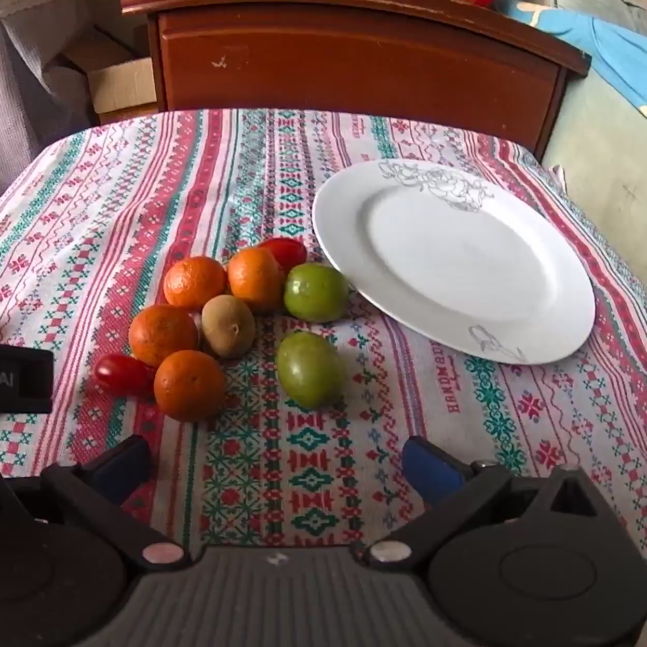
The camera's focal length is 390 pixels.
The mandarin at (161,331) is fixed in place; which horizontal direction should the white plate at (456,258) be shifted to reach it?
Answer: Left
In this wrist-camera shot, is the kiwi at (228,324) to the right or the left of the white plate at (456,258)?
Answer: Left
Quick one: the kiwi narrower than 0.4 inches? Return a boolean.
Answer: False
